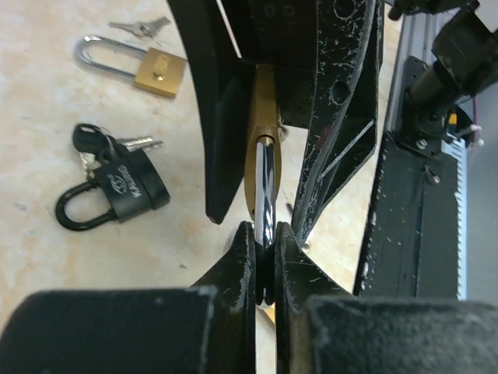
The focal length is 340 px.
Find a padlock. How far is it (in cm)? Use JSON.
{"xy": [158, 78], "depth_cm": 36.8}
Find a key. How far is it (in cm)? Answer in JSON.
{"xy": [144, 29], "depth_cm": 40.2}
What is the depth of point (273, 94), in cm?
16.3
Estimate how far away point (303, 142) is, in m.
0.41
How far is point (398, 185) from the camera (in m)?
0.42
